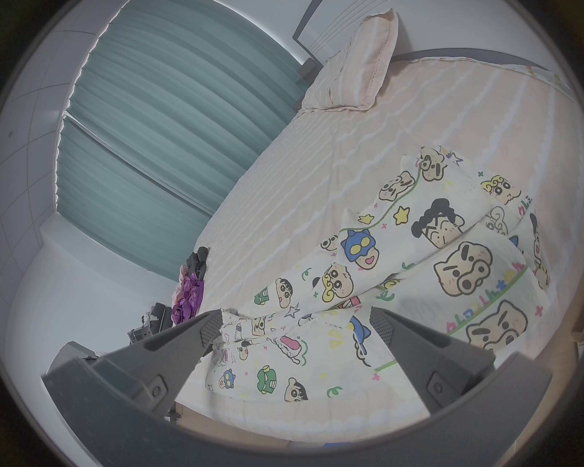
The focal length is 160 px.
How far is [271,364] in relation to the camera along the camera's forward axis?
0.194 metres

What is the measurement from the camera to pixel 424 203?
0.429 ft

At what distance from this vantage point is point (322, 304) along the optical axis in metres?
0.174

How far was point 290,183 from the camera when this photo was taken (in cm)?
45.4

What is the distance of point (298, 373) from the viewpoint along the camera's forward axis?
16.0cm

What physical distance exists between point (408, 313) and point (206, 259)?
907 mm

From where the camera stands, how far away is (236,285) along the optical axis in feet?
1.328

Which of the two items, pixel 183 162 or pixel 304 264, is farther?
pixel 183 162

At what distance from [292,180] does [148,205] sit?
1934 millimetres

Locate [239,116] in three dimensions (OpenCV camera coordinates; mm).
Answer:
(-474, -1053, 1188)

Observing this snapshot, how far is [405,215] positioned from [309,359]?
7.87 inches

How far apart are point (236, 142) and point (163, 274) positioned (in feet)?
7.520

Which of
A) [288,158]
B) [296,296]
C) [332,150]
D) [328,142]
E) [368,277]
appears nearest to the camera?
[368,277]

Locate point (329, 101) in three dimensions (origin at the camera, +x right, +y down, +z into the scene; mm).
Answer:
(143, -506, 492)

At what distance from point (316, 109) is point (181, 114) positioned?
125.5cm

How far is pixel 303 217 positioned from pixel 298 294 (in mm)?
159

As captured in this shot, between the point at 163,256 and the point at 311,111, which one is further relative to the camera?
the point at 163,256

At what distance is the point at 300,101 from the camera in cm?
118.5

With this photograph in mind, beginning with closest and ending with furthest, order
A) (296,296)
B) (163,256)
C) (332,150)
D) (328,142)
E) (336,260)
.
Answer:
(336,260)
(296,296)
(332,150)
(328,142)
(163,256)

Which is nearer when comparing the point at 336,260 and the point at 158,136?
the point at 336,260

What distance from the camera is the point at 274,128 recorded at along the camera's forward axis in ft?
4.370

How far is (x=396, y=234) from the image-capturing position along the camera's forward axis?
149 mm

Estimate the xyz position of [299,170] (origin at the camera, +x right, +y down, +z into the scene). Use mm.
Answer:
(22, -188, 457)
